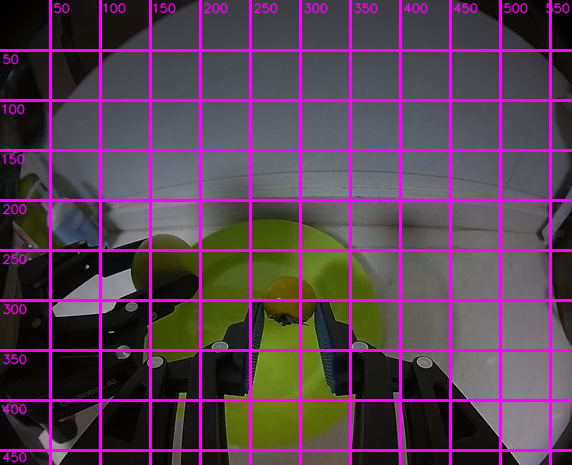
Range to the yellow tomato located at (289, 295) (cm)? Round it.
~11 cm.
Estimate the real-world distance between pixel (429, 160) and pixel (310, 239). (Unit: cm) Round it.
~15 cm.
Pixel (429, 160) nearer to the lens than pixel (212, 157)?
Yes.
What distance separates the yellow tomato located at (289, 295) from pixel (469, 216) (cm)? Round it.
~24 cm.
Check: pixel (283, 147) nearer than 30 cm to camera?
Yes.
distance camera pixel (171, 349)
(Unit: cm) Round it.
~18 cm.
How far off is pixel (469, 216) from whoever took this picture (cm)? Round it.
~20 cm.
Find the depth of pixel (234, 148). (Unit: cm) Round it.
~20 cm.
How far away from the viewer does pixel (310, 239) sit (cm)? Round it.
~22 cm.
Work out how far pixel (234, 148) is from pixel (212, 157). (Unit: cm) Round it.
~3 cm.
